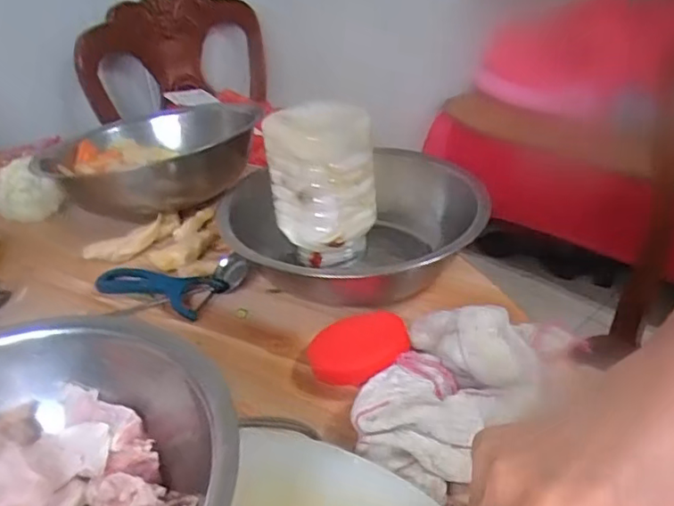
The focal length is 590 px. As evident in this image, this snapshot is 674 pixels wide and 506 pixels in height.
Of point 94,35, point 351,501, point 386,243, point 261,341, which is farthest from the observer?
point 94,35

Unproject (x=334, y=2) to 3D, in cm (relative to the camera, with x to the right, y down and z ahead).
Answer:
(-0.4, -43.9, 103.5)

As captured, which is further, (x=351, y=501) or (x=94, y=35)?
(x=94, y=35)

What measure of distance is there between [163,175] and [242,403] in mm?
320

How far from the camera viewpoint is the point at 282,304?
598mm

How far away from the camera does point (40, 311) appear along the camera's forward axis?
2.038 ft

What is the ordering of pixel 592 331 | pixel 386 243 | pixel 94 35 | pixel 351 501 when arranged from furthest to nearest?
pixel 592 331, pixel 94 35, pixel 386 243, pixel 351 501

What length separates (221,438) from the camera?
330 millimetres

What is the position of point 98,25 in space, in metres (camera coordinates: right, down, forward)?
(-0.419, -0.400, 1.040)

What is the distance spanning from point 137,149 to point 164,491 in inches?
22.39

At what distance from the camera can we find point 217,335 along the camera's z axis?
569mm

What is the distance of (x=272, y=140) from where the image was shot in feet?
1.932

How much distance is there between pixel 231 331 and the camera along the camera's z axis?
0.571 meters

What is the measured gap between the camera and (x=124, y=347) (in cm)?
41.2

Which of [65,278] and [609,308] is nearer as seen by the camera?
[65,278]

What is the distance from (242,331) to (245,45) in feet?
2.786

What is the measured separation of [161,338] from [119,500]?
103 millimetres

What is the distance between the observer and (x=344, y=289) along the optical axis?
0.589 metres

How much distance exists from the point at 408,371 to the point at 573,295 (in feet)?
4.607

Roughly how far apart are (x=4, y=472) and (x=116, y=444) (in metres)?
0.065

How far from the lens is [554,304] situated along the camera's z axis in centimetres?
167.4

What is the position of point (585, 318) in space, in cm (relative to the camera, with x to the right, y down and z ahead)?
(68.2, 18.0, 162.6)

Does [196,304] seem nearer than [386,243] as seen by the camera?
Yes
